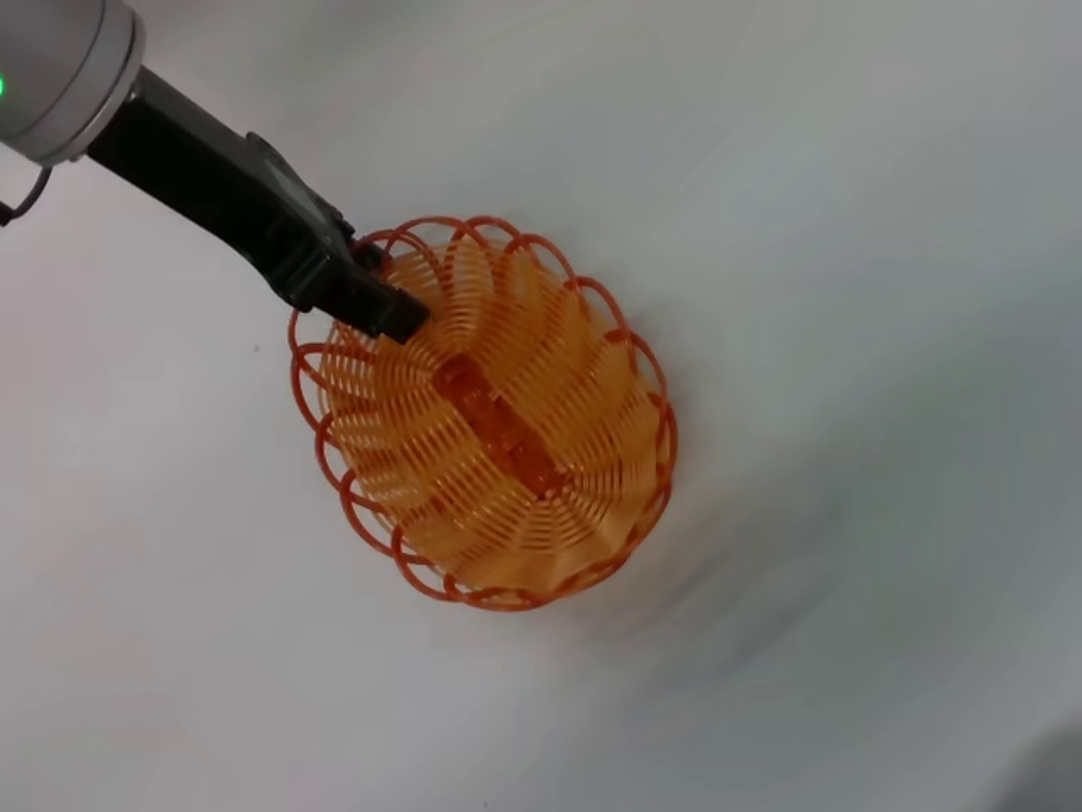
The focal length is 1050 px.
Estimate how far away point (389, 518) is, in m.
0.343
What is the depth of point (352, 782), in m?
0.363
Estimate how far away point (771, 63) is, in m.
0.376
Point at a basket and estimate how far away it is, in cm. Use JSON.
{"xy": [508, 455], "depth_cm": 33.5}
